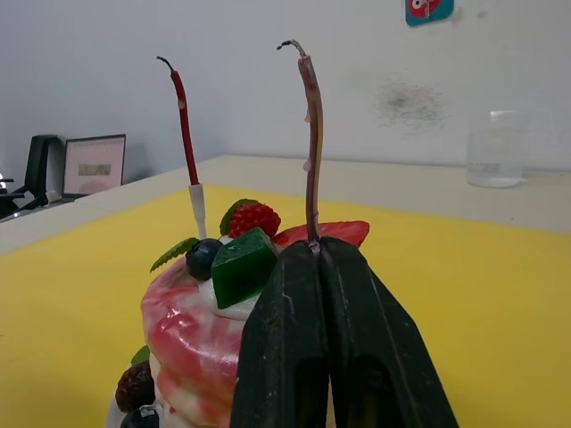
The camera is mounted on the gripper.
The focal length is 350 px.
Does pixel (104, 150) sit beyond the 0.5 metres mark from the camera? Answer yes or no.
Yes

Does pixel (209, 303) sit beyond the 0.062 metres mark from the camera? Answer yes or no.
Yes

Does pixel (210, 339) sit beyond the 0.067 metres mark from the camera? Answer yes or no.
Yes

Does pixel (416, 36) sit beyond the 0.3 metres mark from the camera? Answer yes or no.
Yes

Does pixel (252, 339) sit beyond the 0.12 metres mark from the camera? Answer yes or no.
No

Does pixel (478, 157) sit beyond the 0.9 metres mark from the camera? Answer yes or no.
No

